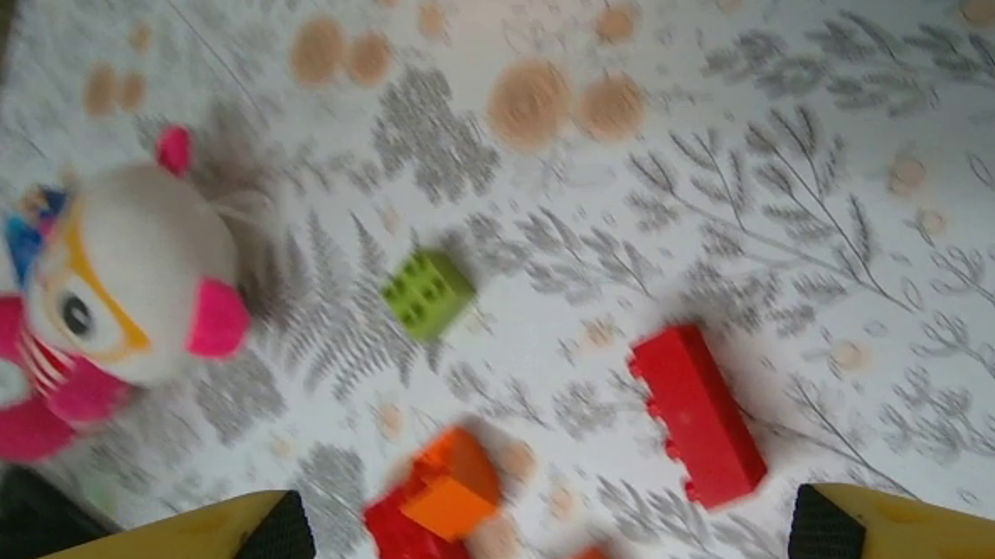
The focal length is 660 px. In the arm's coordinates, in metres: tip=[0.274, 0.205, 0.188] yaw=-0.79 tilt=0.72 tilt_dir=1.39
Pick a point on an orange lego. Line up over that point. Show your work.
Orange lego: pixel (450, 487)
Where the gripper would land: (756, 410)
Error right in the picture ≈ -0.121 m
Error up in the picture ≈ -0.031 m
Picture right, in the arm's axes = (cos(yaw), sin(yaw)) = (cos(-0.79), sin(-0.79)) = (0.704, -0.710)
Picture up, in the arm's axes = (-sin(yaw), cos(yaw)) = (0.710, 0.704)
Move = error right · picture right + error up · picture up = -0.121 · (0.704, -0.710) + (-0.031) · (0.710, 0.704) = (-0.107, 0.064) m
New position = tip + move = (0.274, 0.205) + (-0.107, 0.064) = (0.167, 0.269) m
Distance to move = √((-0.107)² + 0.064²) = 0.125 m
Lined up to begin with (within 0.02 m)? 0.125 ≥ 0.02, so no
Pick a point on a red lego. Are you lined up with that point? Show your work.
Red lego: pixel (709, 440)
Where the gripper would land: (756, 410)
Error right in the picture ≈ -0.011 m
Error up in the picture ≈ -0.007 m
Picture right, in the arm's axes = (cos(yaw), sin(yaw)) = (cos(-0.79), sin(-0.79)) = (0.704, -0.710)
Picture up, in the arm's axes = (-sin(yaw), cos(yaw)) = (0.710, 0.704)
Move = error right · picture right + error up · picture up = -0.011 · (0.704, -0.710) + (-0.007) · (0.710, 0.704) = (-0.013, 0.003) m
New position = tip + move = (0.274, 0.205) + (-0.013, 0.003) = (0.261, 0.208) m
Distance to move = √((-0.013)² + 0.003²) = 0.013 m
Lined up (within 0.02 m)? 0.013 < 0.02, so yes
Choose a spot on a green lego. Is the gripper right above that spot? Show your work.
Green lego: pixel (428, 292)
Where the gripper would land: (756, 410)
Error right in the picture ≈ -0.138 m
Error up in the picture ≈ 0.052 m
Picture right, in the arm's axes = (cos(yaw), sin(yaw)) = (cos(-0.79), sin(-0.79)) = (0.704, -0.710)
Picture up, in the arm's axes = (-sin(yaw), cos(yaw)) = (0.710, 0.704)
Move = error right · picture right + error up · picture up = -0.138 · (0.704, -0.710) + 0.052 · (0.710, 0.704) = (-0.060, 0.135) m
New position = tip + move = (0.274, 0.205) + (-0.060, 0.135) = (0.214, 0.340) m
Distance to move = √((-0.060)² + 0.135²) = 0.148 m
Lined up (within 0.02 m)? 0.148 ≥ 0.02, so no
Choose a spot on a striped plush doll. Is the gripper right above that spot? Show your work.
Striped plush doll: pixel (125, 258)
Where the gripper would land: (756, 410)
Error right in the picture ≈ -0.278 m
Error up in the picture ≈ 0.073 m
Picture right, in the arm's axes = (cos(yaw), sin(yaw)) = (cos(-0.79), sin(-0.79)) = (0.704, -0.710)
Picture up, in the arm's axes = (-sin(yaw), cos(yaw)) = (0.710, 0.704)
Move = error right · picture right + error up · picture up = -0.278 · (0.704, -0.710) + 0.073 · (0.710, 0.704) = (-0.144, 0.249) m
New position = tip + move = (0.274, 0.205) + (-0.144, 0.249) = (0.130, 0.454) m
Distance to move = √((-0.144)² + 0.249²) = 0.288 m
Lined up (within 0.02 m)? 0.288 ≥ 0.02, so no
